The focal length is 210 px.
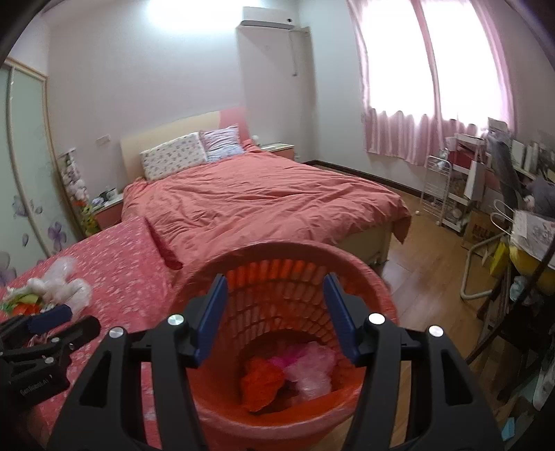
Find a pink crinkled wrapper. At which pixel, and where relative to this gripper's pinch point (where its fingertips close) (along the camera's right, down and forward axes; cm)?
[312, 371], offset (5.9, 20.3, 16.3)

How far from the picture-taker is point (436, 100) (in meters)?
1.274

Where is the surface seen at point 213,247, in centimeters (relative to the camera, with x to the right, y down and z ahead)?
(-22.5, 7.3, 74.2)

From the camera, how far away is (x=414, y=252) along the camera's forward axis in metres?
1.272

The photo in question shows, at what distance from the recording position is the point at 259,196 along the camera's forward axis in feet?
3.825

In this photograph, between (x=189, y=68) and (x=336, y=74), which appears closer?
(x=189, y=68)

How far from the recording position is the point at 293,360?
0.337 metres

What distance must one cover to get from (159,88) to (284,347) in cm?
260.4

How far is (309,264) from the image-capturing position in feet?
1.064

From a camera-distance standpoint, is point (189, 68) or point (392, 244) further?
point (189, 68)

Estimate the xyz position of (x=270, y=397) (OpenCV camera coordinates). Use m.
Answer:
(-0.010, 0.282, 0.271)

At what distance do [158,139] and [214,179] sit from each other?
1006mm

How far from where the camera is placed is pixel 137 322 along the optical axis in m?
0.201

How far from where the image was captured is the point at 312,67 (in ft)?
8.056

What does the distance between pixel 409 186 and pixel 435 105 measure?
974 mm

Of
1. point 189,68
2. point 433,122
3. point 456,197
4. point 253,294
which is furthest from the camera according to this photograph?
point 189,68

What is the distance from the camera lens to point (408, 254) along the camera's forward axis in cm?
126.7

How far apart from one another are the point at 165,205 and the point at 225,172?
65.5 centimetres
